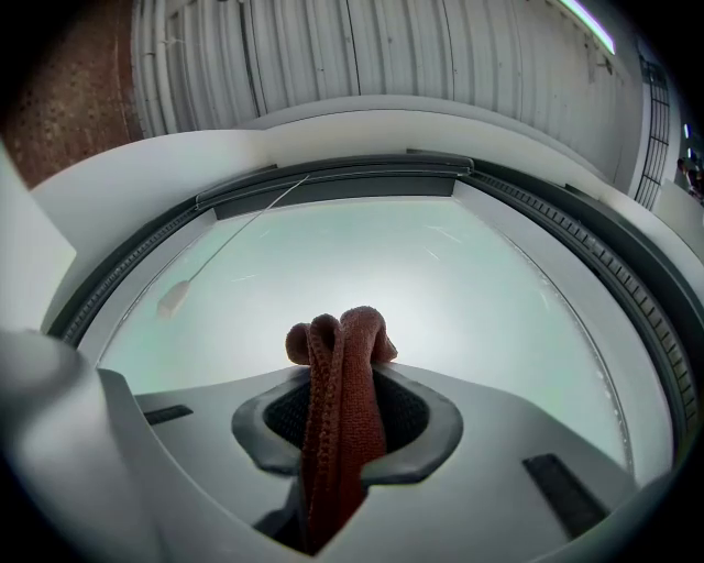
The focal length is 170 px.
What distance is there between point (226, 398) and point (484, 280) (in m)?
0.305

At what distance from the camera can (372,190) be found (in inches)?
16.35

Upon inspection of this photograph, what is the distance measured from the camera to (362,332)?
0.091 m

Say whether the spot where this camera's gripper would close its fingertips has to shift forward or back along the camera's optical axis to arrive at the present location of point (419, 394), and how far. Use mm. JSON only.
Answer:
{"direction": "back", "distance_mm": 46}

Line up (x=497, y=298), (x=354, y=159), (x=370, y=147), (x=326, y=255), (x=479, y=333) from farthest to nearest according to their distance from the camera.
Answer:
(x=370, y=147) > (x=354, y=159) > (x=326, y=255) > (x=497, y=298) > (x=479, y=333)

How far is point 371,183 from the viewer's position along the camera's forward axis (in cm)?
39.6

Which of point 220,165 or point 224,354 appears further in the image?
point 220,165

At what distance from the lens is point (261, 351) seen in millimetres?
139

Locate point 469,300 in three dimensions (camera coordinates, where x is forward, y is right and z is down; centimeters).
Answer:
(15.5, 12.7, 2.5)

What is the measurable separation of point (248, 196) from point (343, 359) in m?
0.508

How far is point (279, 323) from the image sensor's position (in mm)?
160

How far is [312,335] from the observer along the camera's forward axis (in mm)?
86

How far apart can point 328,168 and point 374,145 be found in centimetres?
79.9

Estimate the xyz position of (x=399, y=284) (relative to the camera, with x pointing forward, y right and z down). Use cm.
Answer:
(18.6, 5.6, 0.8)

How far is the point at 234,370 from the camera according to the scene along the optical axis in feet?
0.409

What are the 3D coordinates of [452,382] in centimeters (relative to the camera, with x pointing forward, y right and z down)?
(11.0, 8.3, 8.6)

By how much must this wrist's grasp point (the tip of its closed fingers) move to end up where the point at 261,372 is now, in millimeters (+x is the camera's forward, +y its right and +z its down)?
(17, -72, 30)

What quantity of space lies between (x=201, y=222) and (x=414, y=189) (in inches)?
25.60

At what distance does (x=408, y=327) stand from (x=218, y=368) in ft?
0.622

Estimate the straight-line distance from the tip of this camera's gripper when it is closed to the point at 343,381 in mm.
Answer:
34

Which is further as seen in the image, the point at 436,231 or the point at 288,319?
the point at 436,231

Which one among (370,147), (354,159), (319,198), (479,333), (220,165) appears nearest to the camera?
(479,333)

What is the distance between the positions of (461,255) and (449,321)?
121mm

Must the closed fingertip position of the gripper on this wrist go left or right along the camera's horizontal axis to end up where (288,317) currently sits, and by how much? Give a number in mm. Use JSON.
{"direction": "left", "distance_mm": 58}

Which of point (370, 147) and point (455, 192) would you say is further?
point (370, 147)

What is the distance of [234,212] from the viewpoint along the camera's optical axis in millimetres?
450

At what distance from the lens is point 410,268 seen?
0.665 feet
